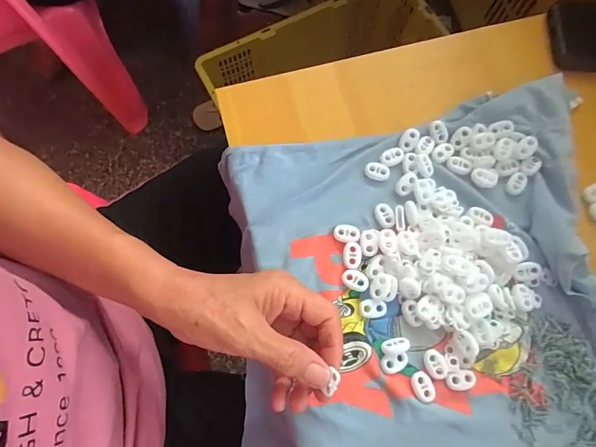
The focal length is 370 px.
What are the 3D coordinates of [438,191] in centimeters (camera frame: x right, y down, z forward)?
(12.4, -2.8, 33.1)

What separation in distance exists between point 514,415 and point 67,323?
34.1cm

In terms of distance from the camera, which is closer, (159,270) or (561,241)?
(159,270)

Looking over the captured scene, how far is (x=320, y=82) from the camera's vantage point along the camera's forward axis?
15.02 inches

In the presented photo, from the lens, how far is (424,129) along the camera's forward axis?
1.136ft

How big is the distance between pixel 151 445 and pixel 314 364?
19.4 cm

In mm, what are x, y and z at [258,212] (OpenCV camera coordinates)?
(-35, -10, 331)

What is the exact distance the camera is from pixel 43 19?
0.63m

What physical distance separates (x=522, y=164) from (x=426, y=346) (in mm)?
186

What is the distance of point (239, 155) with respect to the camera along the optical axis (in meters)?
0.34

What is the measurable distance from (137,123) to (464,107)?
778 mm

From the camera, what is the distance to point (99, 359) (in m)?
0.29

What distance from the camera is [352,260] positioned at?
317 millimetres

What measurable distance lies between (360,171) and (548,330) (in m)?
0.20

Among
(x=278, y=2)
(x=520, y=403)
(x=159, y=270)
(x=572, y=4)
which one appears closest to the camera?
(x=159, y=270)

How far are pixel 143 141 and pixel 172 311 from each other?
0.79 m

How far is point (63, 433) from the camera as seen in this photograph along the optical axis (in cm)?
22.4

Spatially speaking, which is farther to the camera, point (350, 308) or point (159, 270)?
point (350, 308)

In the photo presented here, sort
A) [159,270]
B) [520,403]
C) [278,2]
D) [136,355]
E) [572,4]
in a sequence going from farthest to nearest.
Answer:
[278,2], [572,4], [136,355], [520,403], [159,270]

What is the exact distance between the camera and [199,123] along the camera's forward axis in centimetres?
93.5

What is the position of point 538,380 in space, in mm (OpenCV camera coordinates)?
(191, 125, 298)

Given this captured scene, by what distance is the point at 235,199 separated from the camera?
392 mm
